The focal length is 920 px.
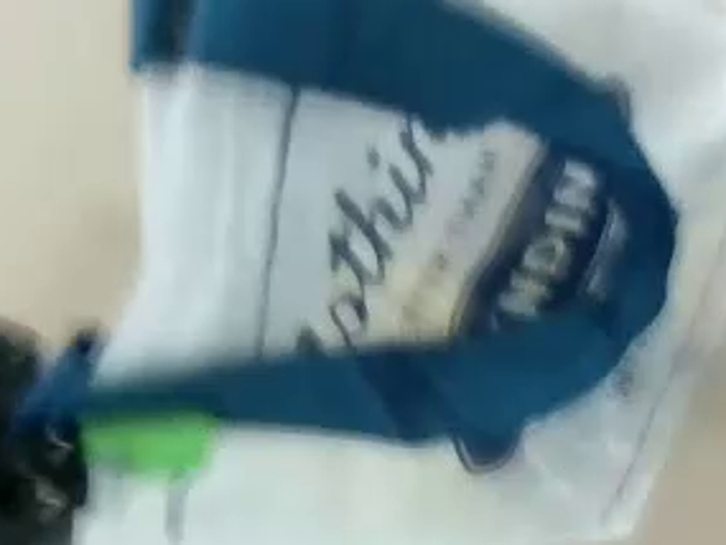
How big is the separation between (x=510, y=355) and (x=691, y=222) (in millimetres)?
157

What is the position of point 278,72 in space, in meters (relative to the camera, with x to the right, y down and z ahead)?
(-0.019, -0.045, 0.206)

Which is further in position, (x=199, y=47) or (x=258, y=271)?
(x=258, y=271)

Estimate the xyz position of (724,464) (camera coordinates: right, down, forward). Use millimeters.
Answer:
(163, 85, 388)

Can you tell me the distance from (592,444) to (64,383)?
0.899ft

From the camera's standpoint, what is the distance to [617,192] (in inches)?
10.90

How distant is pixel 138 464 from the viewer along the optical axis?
0.778 feet

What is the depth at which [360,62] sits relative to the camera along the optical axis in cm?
21.9

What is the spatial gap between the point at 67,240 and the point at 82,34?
0.151m

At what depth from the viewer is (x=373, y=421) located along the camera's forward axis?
0.265 m

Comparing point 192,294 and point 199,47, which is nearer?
point 199,47

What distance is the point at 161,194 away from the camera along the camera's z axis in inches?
8.07

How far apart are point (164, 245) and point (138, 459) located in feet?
0.209

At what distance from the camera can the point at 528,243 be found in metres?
0.283

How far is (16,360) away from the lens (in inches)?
9.37

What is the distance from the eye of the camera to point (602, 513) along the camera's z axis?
41.8 centimetres

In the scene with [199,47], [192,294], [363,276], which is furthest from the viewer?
[363,276]

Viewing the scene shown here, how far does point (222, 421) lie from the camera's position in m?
0.240

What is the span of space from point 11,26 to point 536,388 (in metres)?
0.586

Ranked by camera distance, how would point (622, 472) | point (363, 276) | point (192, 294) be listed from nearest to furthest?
1. point (192, 294)
2. point (363, 276)
3. point (622, 472)

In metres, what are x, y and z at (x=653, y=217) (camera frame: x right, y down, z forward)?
(0.091, -0.018, 0.280)

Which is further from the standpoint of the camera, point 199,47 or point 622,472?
point 622,472

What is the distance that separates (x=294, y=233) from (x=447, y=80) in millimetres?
56
